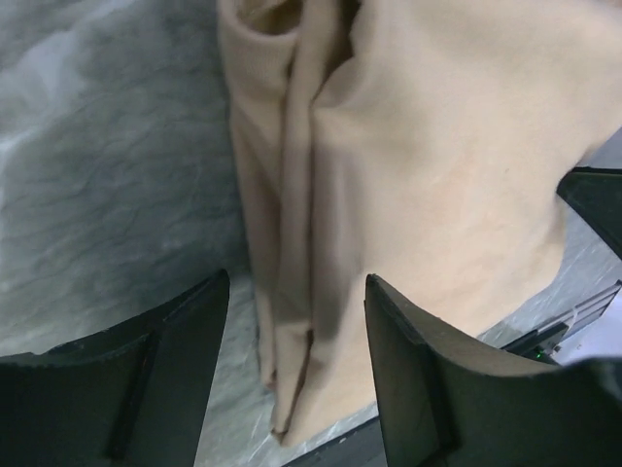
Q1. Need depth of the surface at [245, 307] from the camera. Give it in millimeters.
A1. 168

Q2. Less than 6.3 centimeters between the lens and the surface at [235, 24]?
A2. No

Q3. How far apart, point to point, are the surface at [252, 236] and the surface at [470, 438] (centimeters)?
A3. 9.8

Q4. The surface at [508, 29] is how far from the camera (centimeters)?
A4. 14.0

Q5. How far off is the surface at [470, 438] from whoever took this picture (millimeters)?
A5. 57

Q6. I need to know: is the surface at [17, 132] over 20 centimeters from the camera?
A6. No

